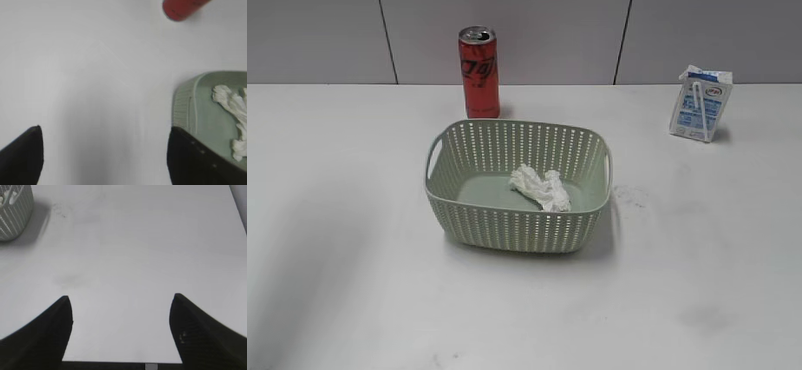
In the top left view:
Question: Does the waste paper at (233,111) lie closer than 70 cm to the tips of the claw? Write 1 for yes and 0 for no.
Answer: 1

